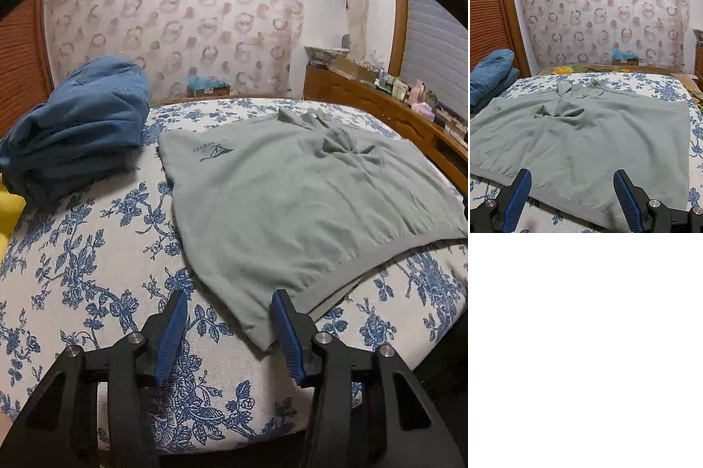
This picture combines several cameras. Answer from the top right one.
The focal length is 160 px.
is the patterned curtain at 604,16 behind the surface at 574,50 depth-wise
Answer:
No.
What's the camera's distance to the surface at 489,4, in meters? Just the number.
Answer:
0.953
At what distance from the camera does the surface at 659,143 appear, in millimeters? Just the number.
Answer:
180
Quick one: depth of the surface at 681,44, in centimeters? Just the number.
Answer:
175.7
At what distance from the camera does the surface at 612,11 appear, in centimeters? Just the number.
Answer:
172.7
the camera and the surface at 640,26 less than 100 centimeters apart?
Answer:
No.
